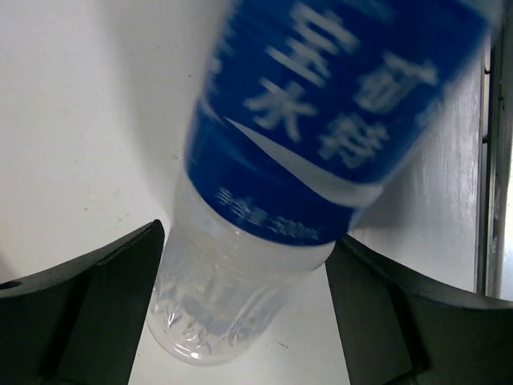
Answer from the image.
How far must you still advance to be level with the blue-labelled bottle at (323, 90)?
0.5 inches
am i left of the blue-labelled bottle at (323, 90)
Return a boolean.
true
